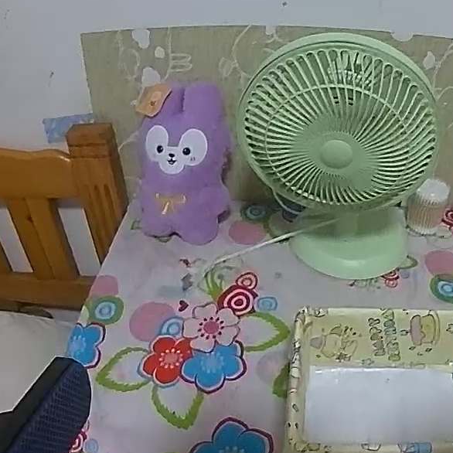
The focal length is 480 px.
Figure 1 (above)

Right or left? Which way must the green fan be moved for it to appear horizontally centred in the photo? Left.
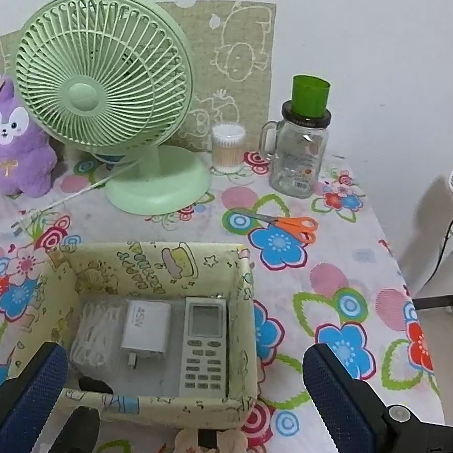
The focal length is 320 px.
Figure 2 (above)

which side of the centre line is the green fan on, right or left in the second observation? Left.
